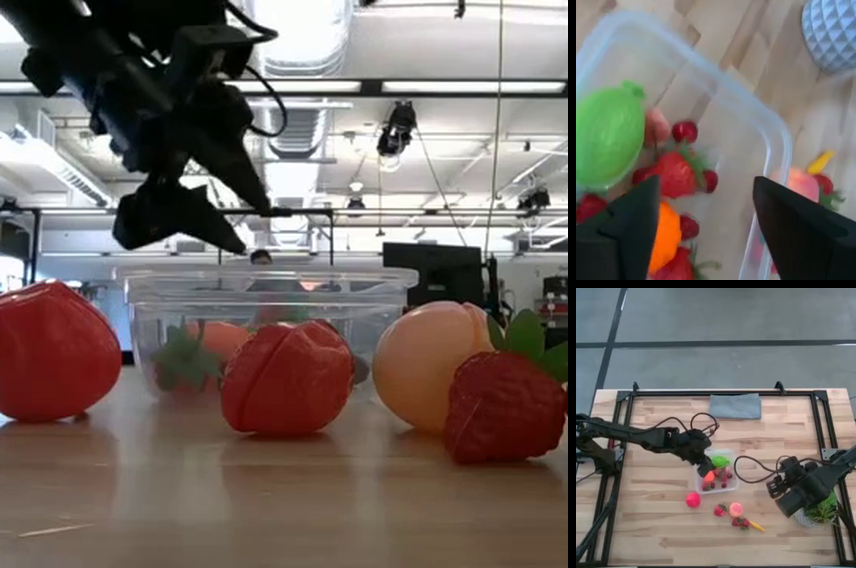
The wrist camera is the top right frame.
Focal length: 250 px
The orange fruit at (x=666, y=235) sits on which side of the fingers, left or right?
Left.

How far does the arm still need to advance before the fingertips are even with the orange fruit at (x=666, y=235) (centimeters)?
4.2 centimeters.

